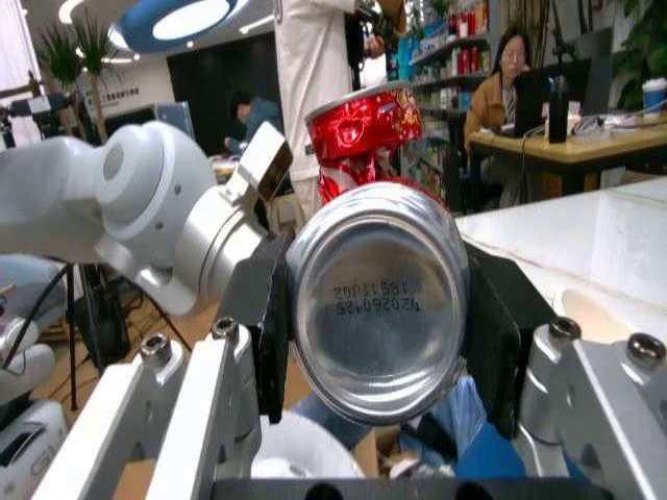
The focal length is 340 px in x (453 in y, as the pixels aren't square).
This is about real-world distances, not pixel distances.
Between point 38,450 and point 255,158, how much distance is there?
61.57 inches

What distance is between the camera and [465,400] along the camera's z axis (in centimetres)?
22.5

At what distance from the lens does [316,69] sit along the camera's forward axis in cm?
114.7

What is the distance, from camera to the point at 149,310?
2.526 metres

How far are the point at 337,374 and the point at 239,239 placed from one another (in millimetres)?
165

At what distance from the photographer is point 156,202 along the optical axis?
0.254 metres

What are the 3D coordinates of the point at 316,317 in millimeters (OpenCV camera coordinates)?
(-5, 17, 113)

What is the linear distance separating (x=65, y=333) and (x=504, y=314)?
301.0cm

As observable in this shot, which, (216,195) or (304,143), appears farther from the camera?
(304,143)

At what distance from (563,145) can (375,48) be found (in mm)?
849

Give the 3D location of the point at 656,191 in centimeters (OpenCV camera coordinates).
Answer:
(74.9, -10.3, 77.0)

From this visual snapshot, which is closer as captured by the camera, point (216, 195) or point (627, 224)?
point (216, 195)

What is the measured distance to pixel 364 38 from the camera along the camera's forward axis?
4.224 feet

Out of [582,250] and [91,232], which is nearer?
[91,232]

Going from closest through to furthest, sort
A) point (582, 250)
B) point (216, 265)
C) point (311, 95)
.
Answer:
1. point (216, 265)
2. point (582, 250)
3. point (311, 95)

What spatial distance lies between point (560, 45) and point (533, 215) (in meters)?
2.781

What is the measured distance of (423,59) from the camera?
3671 mm

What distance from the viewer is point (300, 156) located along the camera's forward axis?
1.258m

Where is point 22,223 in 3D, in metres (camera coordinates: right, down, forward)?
(-0.280, -0.019, 0.300)

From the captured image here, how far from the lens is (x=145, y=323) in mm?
2349

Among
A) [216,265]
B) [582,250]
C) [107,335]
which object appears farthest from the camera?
[107,335]

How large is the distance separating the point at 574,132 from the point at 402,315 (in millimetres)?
1707

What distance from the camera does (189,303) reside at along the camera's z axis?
10.37 inches
